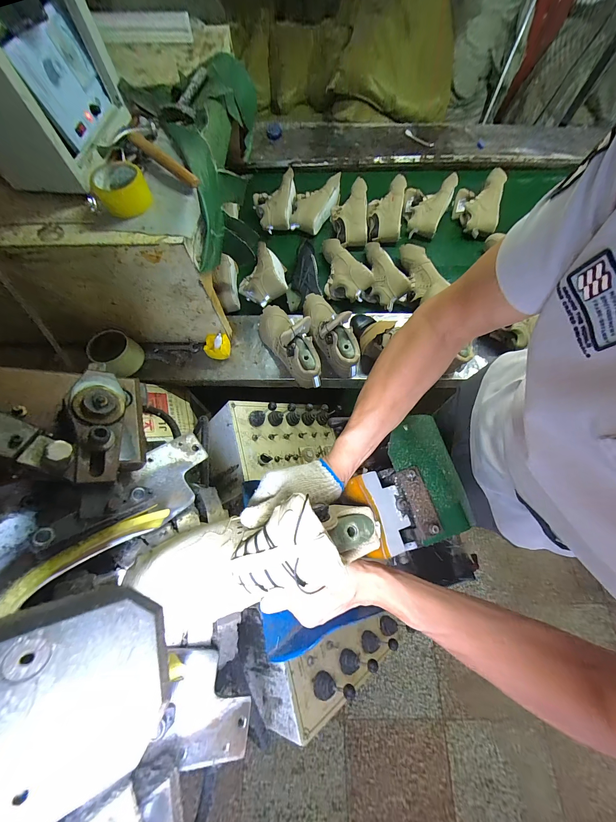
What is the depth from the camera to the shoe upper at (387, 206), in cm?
104.4
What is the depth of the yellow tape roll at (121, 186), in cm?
57.5
